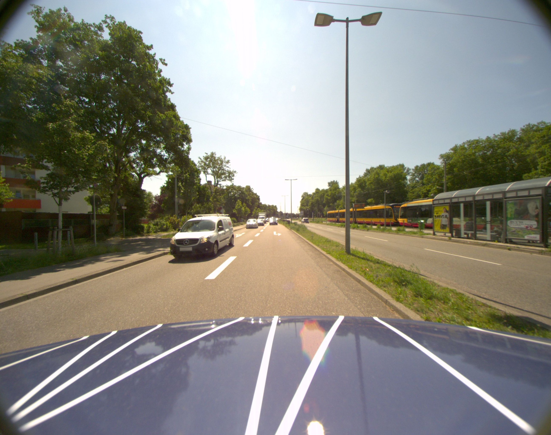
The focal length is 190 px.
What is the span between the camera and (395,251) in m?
8.95

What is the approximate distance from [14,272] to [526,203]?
19310 millimetres

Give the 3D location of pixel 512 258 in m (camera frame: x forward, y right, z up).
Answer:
(7.58, 9.23, -1.51)

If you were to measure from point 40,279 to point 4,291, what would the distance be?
3.25 ft

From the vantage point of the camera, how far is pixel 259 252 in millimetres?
9406

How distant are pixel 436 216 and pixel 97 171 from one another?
1947cm

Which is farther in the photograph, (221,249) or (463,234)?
(463,234)

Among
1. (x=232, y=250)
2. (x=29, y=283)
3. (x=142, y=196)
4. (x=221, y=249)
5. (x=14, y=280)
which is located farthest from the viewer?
(x=142, y=196)

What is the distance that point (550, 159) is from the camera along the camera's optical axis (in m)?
26.0

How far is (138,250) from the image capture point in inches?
432

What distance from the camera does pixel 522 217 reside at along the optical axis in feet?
28.2

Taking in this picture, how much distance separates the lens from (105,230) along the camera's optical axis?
56.7 ft

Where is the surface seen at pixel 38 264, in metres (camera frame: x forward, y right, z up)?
(6.54, -8.06, -1.51)

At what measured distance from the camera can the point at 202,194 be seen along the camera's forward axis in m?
37.7

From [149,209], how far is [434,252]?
2298cm

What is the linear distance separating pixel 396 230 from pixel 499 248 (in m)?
8.73

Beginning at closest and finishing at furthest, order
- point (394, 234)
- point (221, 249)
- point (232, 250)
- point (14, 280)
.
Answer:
point (14, 280)
point (221, 249)
point (232, 250)
point (394, 234)

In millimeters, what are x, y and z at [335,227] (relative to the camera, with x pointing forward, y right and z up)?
(28632, 8778, -1209)

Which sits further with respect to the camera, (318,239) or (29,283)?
(318,239)

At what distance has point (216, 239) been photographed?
837 centimetres

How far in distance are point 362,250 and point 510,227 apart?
22.4 ft

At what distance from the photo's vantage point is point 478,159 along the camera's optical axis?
52.3 m

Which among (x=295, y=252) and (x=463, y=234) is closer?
(x=295, y=252)
